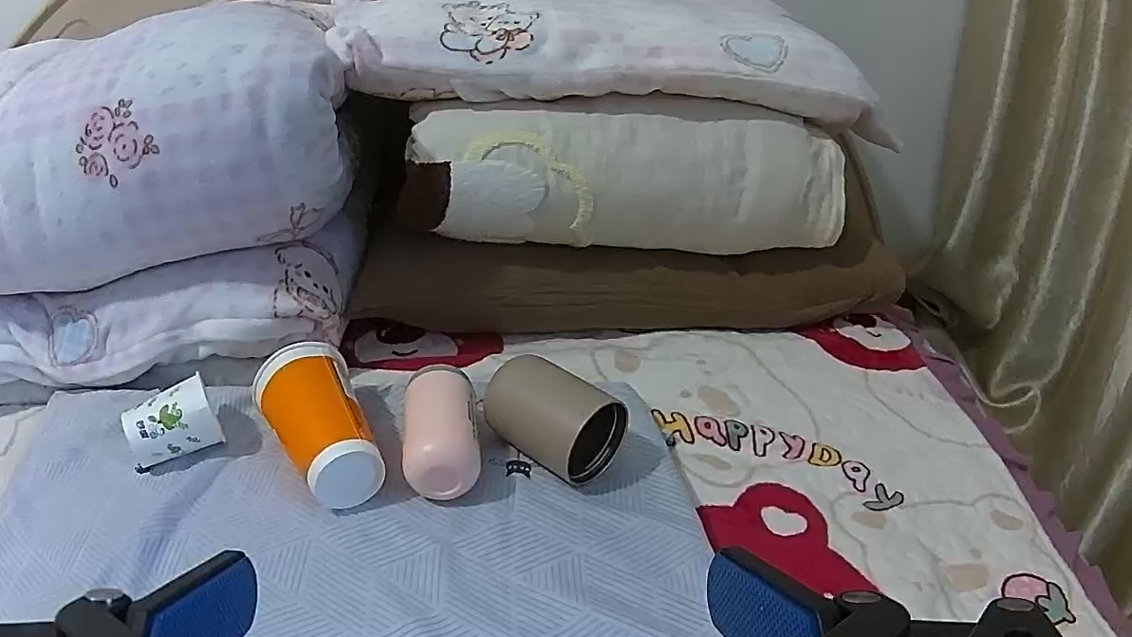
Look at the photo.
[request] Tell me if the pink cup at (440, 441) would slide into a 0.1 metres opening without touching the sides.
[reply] Yes
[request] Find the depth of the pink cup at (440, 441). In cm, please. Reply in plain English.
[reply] From where the picture was taken, the pink cup at (440, 441) is about 54 centimetres away.
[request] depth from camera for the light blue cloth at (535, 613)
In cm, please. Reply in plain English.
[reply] The estimated depth of the light blue cloth at (535, 613) from the camera is 47 centimetres.
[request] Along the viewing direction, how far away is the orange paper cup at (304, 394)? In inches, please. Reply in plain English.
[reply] The depth of the orange paper cup at (304, 394) is 22 inches.
